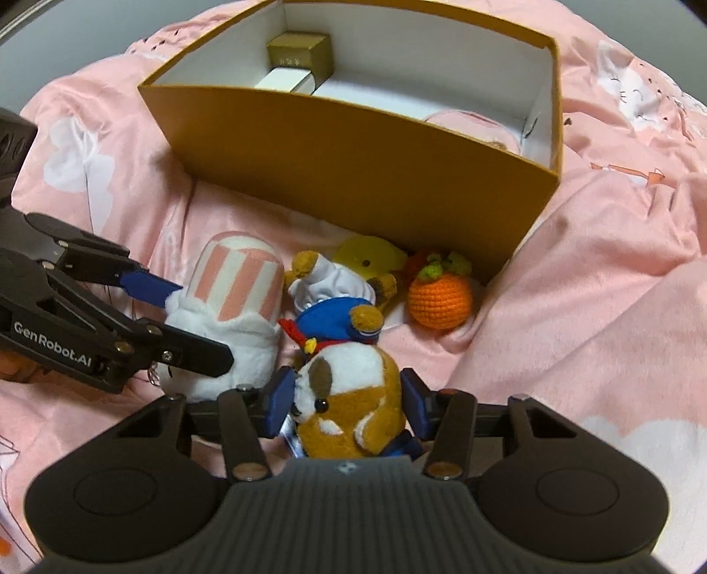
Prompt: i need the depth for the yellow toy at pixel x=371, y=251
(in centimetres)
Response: Somewhere near 23.2 cm.

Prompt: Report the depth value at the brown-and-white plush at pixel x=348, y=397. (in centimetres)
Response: Roughly 12.6 cm.

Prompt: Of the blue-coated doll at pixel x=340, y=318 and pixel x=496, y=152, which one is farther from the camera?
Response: The blue-coated doll at pixel x=340, y=318, it's more distant.

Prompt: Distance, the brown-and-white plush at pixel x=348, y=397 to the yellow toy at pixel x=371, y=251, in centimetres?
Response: About 12.8 cm.

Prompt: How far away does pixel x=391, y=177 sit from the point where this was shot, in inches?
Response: It's 7.0 in away.

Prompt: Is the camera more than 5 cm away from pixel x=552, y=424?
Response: Yes.

